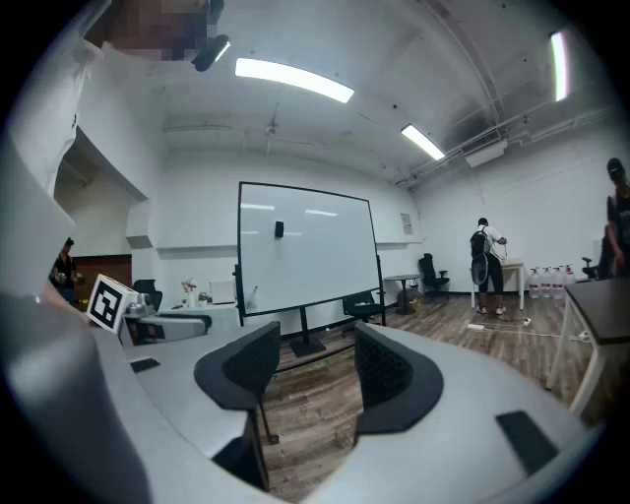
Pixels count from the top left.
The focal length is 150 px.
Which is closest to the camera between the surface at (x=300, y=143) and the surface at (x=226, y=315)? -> The surface at (x=226, y=315).
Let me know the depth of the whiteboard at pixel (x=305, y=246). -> About 1.11m.
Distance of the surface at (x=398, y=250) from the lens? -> About 3.44m.
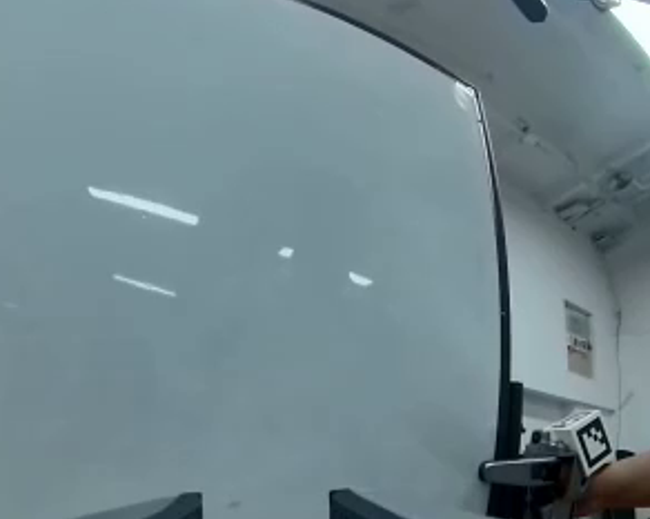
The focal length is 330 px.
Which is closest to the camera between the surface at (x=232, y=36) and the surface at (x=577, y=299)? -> The surface at (x=232, y=36).
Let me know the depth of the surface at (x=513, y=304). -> About 2.28m.
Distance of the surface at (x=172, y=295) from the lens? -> About 0.28m.
